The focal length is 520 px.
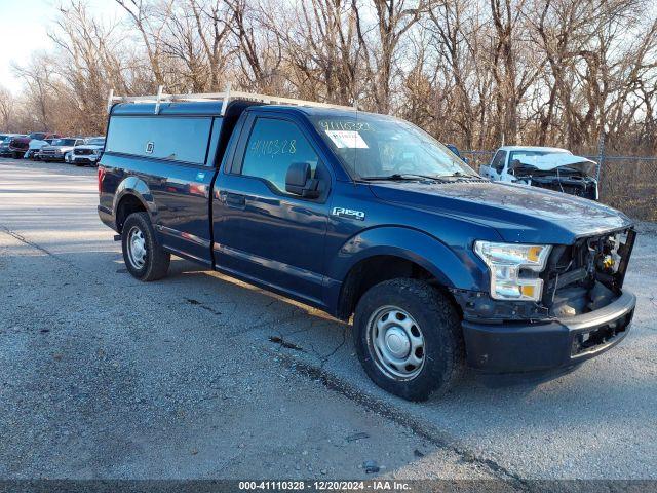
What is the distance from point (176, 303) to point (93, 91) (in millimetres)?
48024

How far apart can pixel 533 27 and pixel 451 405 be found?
68.1 ft

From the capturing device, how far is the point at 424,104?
2383 cm

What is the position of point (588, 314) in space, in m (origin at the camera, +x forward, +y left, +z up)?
(3.29, -1.66, -0.44)

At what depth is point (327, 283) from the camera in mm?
3918

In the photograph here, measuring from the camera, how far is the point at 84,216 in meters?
11.1

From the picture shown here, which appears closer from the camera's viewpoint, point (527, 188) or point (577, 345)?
point (577, 345)

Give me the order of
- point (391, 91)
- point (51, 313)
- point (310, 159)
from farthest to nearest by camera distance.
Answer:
point (391, 91), point (51, 313), point (310, 159)

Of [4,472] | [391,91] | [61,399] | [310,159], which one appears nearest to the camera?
[4,472]

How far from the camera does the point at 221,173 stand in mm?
4844

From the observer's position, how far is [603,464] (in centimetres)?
286

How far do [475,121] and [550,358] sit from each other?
22140 mm

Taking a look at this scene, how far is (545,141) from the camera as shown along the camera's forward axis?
22.4 m

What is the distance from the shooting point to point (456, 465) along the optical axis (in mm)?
2832

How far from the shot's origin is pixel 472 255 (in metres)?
3.05

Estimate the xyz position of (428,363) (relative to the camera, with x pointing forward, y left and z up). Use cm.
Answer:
(330, -64, -75)

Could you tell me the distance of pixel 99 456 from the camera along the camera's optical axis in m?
2.84

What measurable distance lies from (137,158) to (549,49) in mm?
18623

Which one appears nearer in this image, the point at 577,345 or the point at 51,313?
the point at 577,345

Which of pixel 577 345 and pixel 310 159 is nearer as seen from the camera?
pixel 577 345

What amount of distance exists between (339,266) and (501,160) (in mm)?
9489

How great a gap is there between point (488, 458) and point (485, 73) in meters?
22.1

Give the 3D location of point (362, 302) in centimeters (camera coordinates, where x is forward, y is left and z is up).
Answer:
(368, -24, -40)
